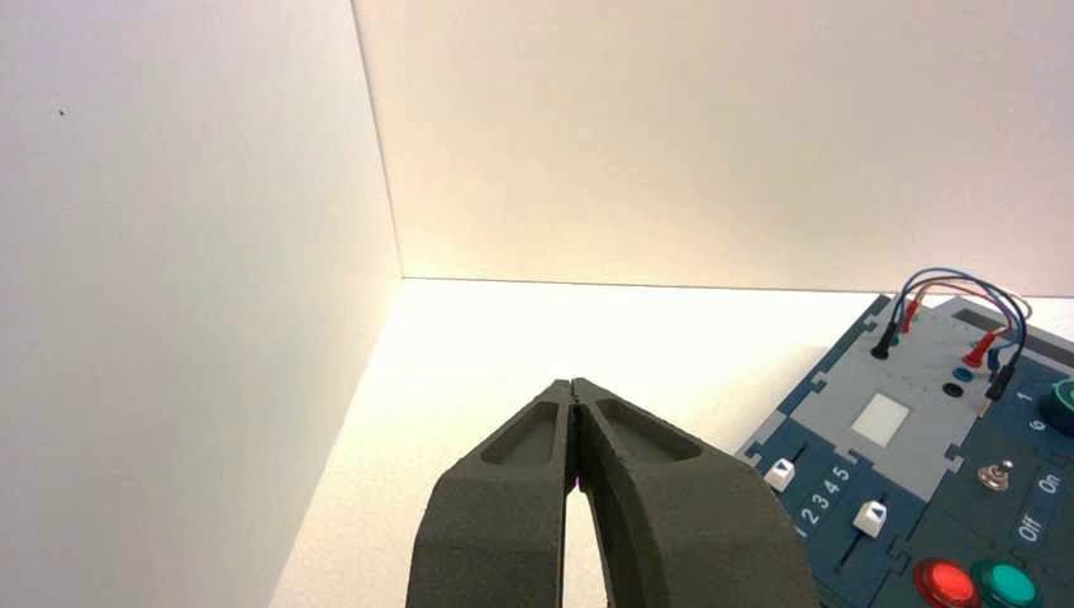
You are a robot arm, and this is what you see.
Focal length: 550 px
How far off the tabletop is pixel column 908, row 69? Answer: Measured up from the tabletop, pixel column 908, row 69 is at 252 mm.
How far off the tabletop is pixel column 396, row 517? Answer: Measured up from the tabletop, pixel column 396, row 517 is at 0 mm.
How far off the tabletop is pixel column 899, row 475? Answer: Measured up from the tabletop, pixel column 899, row 475 is at 85 mm.
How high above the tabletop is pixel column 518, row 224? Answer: Relative to the tabletop, the height of pixel column 518, row 224 is 79 mm.
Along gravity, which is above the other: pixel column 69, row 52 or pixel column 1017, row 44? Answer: The one that's higher is pixel column 69, row 52.
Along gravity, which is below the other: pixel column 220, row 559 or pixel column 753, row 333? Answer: Of pixel column 220, row 559 and pixel column 753, row 333, pixel column 753, row 333 is lower.
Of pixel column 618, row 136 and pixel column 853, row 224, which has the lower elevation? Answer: Of pixel column 618, row 136 and pixel column 853, row 224, pixel column 853, row 224 is lower.
